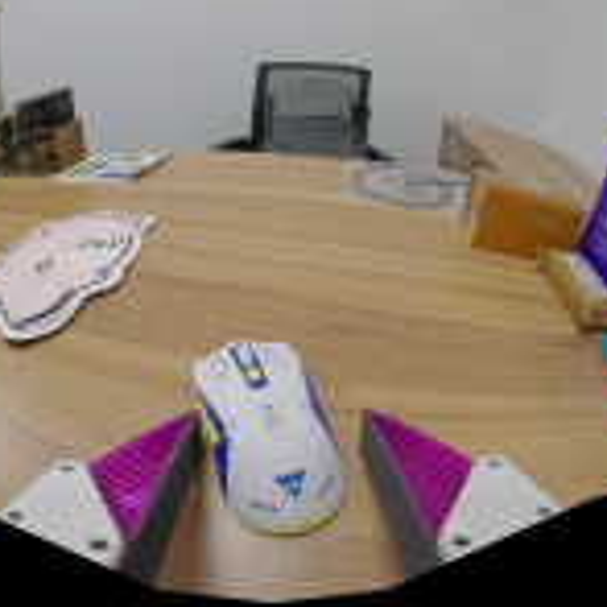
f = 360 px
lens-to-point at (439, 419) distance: 21 cm
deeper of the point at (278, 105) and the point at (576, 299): The point at (278, 105)
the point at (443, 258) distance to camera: 35 cm
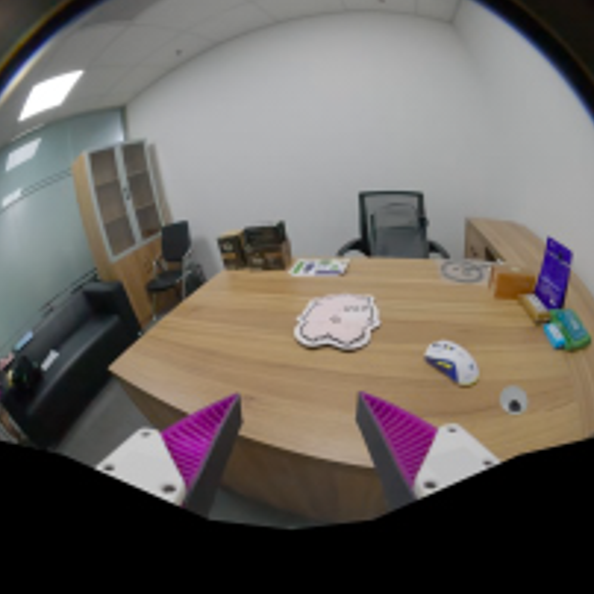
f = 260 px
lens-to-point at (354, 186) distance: 179 cm
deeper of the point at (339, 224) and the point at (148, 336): The point at (339, 224)
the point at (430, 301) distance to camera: 61 cm
